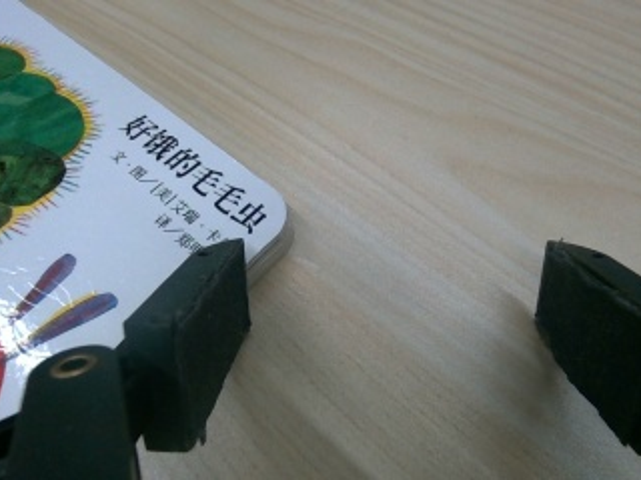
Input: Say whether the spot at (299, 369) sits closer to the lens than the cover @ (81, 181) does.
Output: Yep.
